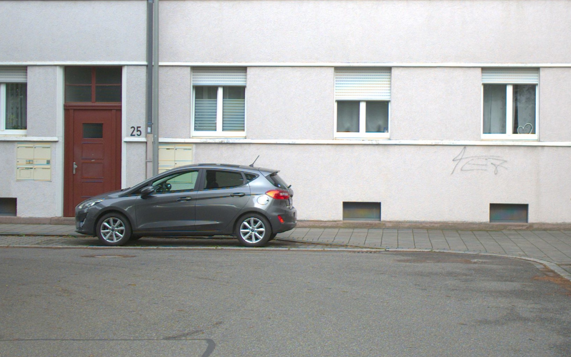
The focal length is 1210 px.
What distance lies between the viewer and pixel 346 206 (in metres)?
25.1

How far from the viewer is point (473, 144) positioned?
978 inches

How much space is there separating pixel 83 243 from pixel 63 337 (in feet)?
38.8

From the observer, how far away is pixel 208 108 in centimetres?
2571

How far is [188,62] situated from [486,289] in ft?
40.6

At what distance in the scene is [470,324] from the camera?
1134 cm

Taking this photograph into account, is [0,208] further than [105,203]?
Yes

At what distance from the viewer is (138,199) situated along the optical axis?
69.9ft

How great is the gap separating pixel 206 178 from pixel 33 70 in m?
6.41

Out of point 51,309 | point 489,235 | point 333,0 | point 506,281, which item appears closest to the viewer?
point 51,309

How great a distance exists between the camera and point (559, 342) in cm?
1030

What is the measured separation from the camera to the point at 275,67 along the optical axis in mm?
25205

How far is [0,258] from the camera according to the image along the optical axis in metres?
17.9

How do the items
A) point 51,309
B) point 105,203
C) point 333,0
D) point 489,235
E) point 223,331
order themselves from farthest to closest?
point 333,0 → point 489,235 → point 105,203 → point 51,309 → point 223,331

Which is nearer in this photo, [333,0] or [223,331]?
[223,331]

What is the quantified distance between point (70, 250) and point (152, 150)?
222 inches

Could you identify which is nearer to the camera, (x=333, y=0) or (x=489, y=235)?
(x=489, y=235)

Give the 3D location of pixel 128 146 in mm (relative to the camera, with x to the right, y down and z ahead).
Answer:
(-3341, -685, 25712)

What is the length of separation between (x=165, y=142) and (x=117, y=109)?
2.21 m

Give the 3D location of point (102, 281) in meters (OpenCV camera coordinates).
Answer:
(-2.23, 1.24, 14.72)

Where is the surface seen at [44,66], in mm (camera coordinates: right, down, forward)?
(-5117, -2377, 25628)

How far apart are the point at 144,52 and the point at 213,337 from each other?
15.9 m

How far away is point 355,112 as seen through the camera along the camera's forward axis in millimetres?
25393
